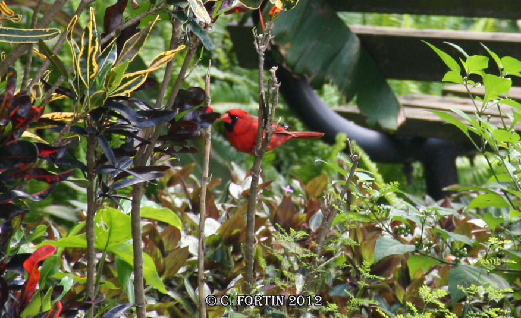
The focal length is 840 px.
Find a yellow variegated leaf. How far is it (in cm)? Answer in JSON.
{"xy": [143, 74], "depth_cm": 139.7}
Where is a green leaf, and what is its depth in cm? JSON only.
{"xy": [470, 279], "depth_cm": 167.4}
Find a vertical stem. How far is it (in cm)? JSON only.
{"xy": [258, 159], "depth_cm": 154.1}
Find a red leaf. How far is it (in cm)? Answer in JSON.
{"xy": [34, 270], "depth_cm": 139.1}
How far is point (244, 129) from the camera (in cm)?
220.6
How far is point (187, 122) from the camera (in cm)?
148.0
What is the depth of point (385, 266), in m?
1.896
